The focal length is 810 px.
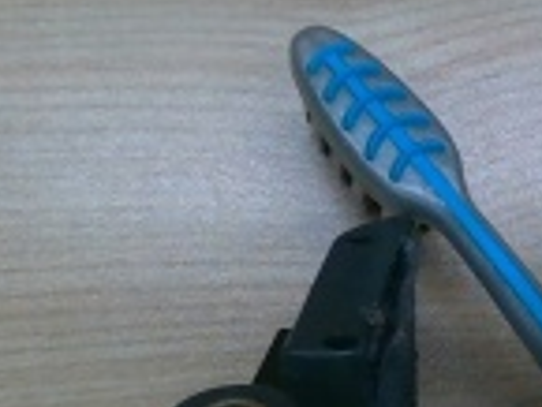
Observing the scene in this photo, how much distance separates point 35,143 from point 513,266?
0.245 feet

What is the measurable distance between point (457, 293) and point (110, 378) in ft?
0.16

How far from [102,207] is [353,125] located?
4.0 centimetres

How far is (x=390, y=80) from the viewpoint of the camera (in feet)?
0.37

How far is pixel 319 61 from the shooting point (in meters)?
0.12

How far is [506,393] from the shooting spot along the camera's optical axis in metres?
0.11

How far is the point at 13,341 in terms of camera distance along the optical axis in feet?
0.40

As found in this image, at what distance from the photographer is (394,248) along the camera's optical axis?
0.09 m

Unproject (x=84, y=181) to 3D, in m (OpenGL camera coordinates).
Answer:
(-0.026, 0.003, -0.127)

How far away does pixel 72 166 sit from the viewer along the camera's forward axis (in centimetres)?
12.8

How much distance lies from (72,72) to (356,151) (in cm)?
5.0

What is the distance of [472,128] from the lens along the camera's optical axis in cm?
12.1

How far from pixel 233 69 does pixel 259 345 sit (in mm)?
43

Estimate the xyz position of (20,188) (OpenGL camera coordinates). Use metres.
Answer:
(-0.035, 0.002, -0.128)

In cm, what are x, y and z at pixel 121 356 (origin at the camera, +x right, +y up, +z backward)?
(-2.0, -2.1, -11.8)

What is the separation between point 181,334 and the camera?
118 millimetres

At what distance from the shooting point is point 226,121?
0.416ft
